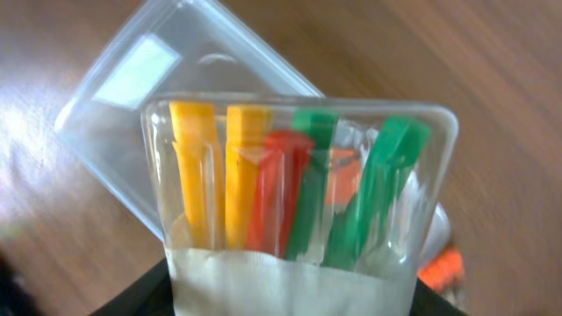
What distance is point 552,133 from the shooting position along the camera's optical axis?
313 millimetres

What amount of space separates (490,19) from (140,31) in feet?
1.22

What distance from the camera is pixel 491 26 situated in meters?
0.32

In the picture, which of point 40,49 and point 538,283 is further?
point 40,49

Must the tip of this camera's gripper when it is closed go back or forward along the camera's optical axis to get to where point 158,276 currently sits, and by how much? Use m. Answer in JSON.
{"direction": "back", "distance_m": 0.023}

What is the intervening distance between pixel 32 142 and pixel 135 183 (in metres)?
0.16

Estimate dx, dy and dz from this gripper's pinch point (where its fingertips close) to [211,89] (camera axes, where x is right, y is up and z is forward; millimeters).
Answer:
(-82, 118, 254)

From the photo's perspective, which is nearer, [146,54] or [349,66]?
[349,66]

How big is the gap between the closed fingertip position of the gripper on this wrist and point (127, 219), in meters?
0.33

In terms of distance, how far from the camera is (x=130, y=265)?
36.4 centimetres

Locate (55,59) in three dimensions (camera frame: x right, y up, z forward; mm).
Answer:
(-294, 129, 372)

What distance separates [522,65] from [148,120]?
439 millimetres

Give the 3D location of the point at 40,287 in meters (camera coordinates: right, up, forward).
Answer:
(-0.317, -0.175, 0.377)

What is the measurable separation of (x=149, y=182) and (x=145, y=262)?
0.10m

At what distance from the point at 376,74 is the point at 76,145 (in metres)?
0.39

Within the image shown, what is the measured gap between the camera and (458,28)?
0.32 meters

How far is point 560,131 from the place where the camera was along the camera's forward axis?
12.27 inches

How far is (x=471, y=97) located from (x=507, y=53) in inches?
2.45

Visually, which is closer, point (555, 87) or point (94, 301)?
point (555, 87)

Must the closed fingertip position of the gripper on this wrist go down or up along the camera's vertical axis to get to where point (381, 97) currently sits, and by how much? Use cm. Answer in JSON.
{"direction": "up", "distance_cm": 10.3}

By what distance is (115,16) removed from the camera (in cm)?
36.3

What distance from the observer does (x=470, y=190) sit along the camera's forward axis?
12.66 inches

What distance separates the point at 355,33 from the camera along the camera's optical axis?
0.33 m

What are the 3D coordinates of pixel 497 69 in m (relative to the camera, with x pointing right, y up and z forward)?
(0.247, 0.098, 0.318)

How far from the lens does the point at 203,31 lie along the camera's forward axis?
0.35 m
